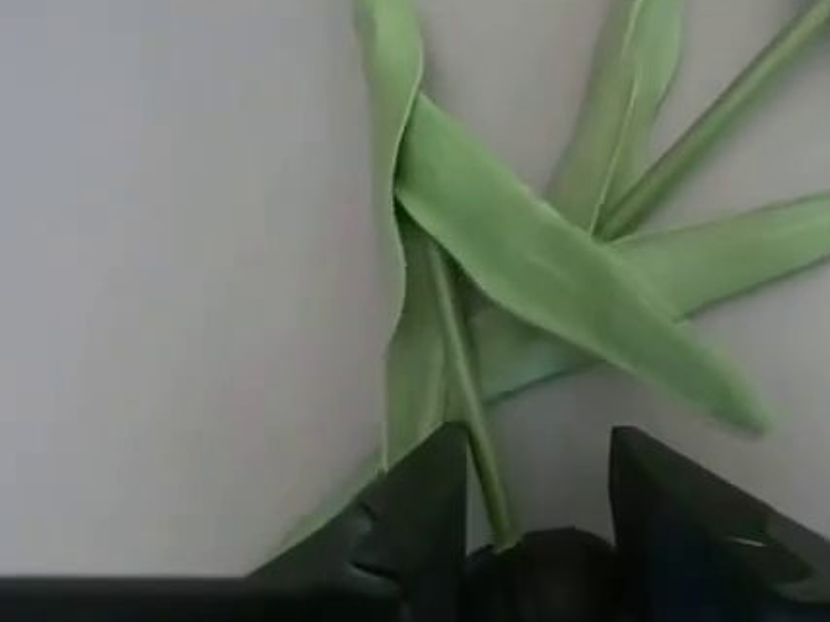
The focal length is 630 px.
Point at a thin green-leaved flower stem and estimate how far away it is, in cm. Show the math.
Pixel: (484, 451)
Endpoints: (430, 242), (508, 549)
Span in the image = √((508 - 430)² + (549 - 242)²) = 317 px
Real span ≈ 5.6 cm
Depth = focal length · real span / span in the image = 630 · 5.6 / 317 = 11.1 cm
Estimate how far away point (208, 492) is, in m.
0.140
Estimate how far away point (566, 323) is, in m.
0.105
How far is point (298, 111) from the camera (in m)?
0.143
